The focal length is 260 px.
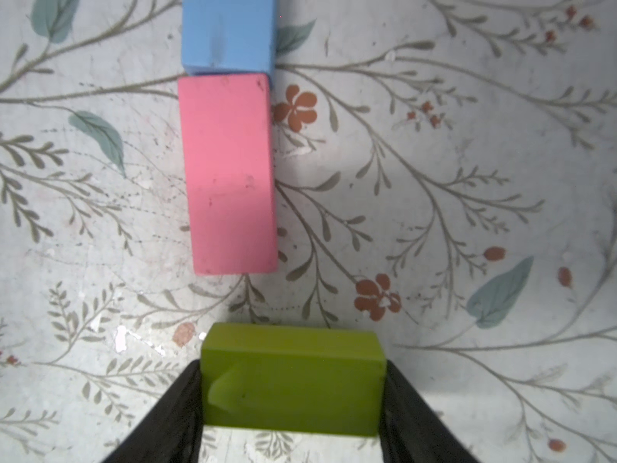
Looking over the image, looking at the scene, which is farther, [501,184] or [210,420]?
[501,184]

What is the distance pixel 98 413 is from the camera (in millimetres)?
106

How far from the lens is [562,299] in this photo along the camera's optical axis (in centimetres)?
11.4

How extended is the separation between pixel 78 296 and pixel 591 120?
211mm

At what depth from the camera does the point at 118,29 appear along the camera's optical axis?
88 mm

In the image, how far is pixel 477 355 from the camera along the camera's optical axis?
115 mm

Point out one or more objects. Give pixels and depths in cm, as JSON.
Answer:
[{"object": "lime green block", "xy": [290, 380], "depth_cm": 8.4}, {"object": "blue block", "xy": [226, 36], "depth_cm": 7.8}, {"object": "pink block", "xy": [230, 171], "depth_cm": 8.3}]

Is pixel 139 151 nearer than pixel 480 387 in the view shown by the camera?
Yes

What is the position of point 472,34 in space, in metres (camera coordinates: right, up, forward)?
(0.060, 0.068, 0.098)

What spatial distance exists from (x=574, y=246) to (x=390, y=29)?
109 mm

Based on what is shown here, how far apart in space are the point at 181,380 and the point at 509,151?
14.0 centimetres

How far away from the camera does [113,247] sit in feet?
0.321

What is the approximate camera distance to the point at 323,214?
10.2 cm

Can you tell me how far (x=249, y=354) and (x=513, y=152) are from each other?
12.0 centimetres

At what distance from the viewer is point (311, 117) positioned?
9.7 cm

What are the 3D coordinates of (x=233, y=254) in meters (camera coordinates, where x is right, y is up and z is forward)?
(-0.026, -0.007, 0.087)

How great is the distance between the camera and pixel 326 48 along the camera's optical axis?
3.72 inches
